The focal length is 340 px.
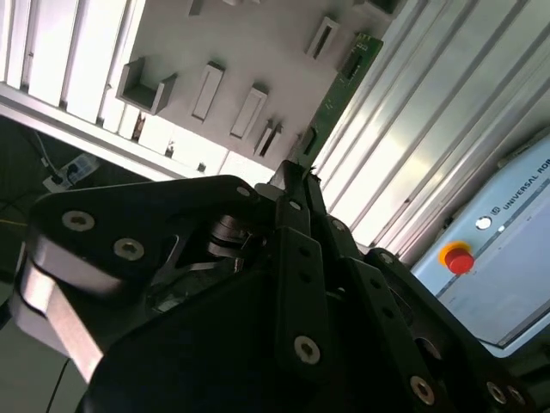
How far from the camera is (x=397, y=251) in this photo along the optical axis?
17.79 inches

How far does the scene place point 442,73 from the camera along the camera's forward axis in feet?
1.112

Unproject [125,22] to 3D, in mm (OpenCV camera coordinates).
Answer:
(-140, -172, 319)

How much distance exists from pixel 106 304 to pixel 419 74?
359 mm

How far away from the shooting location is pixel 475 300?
0.445 meters

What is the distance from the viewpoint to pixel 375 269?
0.331ft

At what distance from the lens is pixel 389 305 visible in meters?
0.087

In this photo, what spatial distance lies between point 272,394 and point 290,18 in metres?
0.321

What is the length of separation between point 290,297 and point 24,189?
1600 millimetres

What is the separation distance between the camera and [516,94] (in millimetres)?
348

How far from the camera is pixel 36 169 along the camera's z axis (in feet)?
4.201

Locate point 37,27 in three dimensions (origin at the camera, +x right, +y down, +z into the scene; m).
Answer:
(-0.226, -0.170, 0.322)

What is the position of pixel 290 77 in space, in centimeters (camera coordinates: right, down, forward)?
(1.6, -12.5, 33.3)

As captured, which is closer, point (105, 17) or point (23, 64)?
point (105, 17)

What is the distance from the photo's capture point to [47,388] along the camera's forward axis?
4.537 ft

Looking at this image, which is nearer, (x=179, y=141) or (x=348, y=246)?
(x=348, y=246)

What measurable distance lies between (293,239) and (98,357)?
0.054 meters

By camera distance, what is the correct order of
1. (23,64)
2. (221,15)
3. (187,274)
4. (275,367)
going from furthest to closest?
(23,64) → (221,15) → (187,274) → (275,367)

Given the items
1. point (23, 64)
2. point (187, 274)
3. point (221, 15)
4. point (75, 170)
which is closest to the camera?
point (187, 274)

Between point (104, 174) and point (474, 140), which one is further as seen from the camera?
point (104, 174)

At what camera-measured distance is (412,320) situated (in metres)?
0.102

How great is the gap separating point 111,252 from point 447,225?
15.98 inches

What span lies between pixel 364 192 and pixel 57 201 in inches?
14.54
